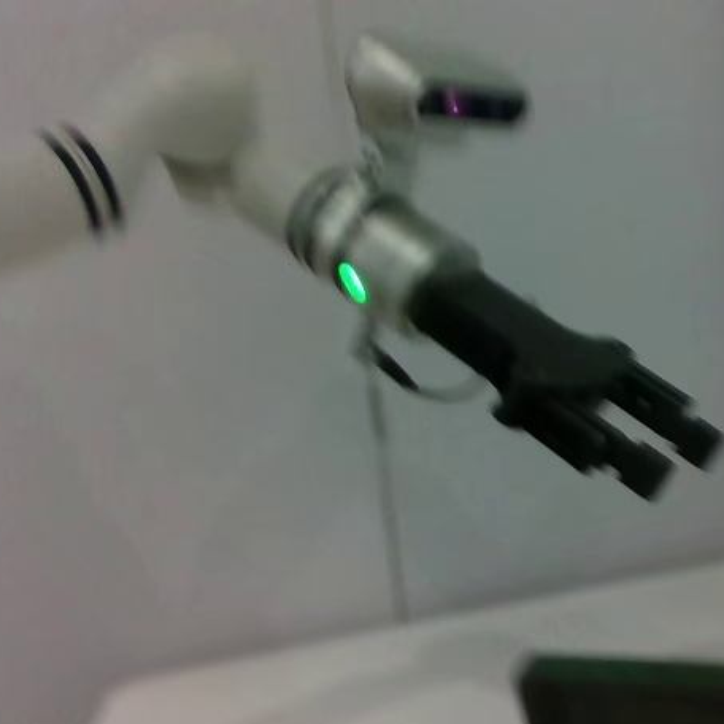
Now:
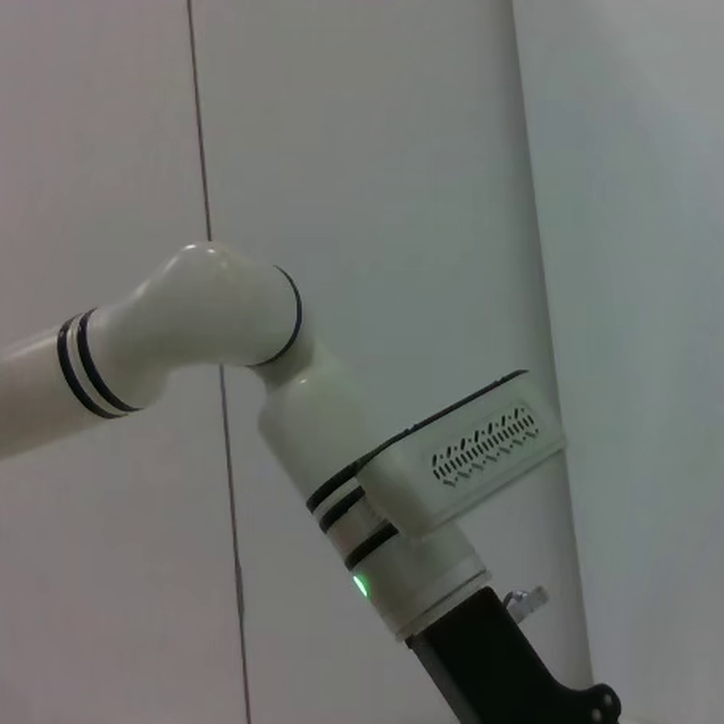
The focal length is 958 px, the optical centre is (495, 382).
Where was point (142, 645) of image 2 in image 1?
[278, 483]
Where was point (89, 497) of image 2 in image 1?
[205, 320]
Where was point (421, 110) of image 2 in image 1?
out of view
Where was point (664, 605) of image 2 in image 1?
out of view
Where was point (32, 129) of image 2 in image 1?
out of view
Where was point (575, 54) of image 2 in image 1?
out of view
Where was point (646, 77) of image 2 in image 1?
out of view
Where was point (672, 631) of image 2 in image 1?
out of view
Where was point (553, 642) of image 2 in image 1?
out of view
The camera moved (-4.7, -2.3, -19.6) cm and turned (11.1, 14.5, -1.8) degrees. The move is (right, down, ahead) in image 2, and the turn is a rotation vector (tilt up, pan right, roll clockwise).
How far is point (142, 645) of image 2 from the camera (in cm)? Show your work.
In image 1: (278, 483)
Lens distortion: small
Corrected for the turn = (278, 483) rotated by (-11.1, -14.5, 1.8) degrees = (-22, 686)
Disparity in x = -22 - 142 = -164 px
Pixels from centre = -22 - 495 = -517 px
Depth = (focal length * move right - pixels from centre * move ahead) / disparity = (958 * (-4.7) - (-517) * (-19.6)) / (-164) = (-4502.6 - 10133.2) / (-164) = -14635.8 / (-164) = 89.2 cm
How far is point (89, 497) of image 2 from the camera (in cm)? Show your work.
In image 1: (205, 320)
Lens distortion: small
Corrected for the turn = (205, 320) rotated by (-11.1, -14.5, 1.8) degrees = (-92, 497)
Disparity in x = -92 - 89 = -181 px
Pixels from centre = -92 - 495 = -587 px
Depth = (focal length * move right - pixels from centre * move ahead) / disparity = (958 * (-4.7) - (-587) * (-19.6)) / (-181) = (-4502.6 - 11505.2) / (-181) = -16007.8 / (-181) = 88.4 cm
